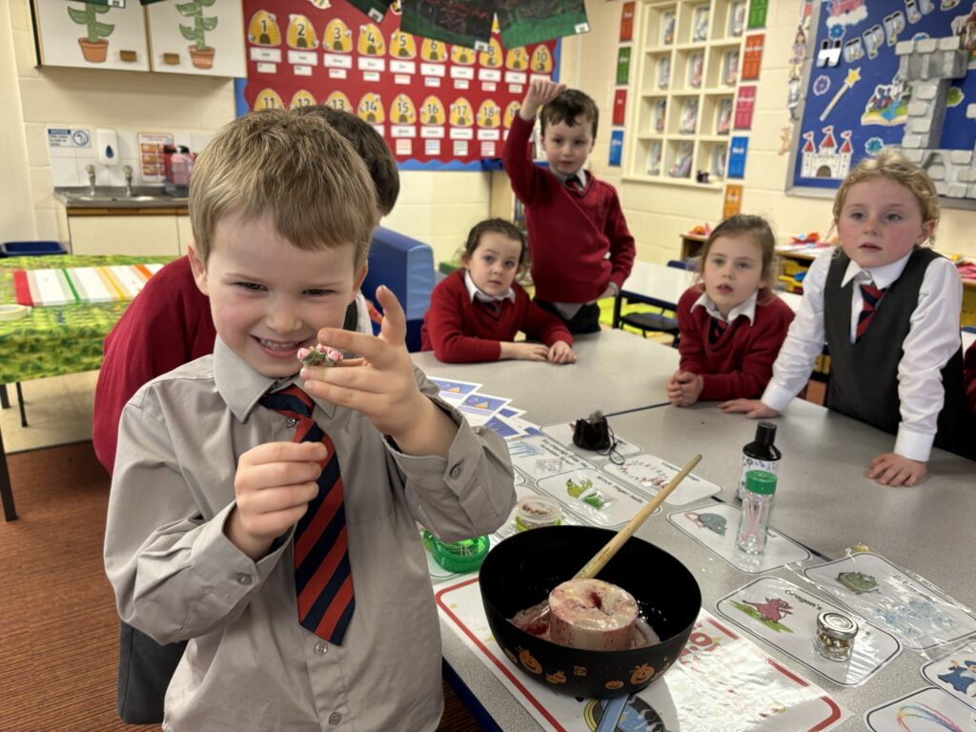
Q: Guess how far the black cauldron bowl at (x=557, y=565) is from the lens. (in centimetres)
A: Approximately 109.5 cm
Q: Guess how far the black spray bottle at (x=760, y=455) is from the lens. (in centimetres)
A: Approximately 127.6 cm
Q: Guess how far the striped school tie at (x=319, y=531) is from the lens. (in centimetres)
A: Approximately 95.3 cm
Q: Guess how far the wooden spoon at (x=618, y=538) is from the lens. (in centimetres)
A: Approximately 104.0 cm
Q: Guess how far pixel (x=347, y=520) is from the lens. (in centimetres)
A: Approximately 98.0 cm
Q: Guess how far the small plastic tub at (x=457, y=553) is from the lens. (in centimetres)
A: Approximately 115.3 cm
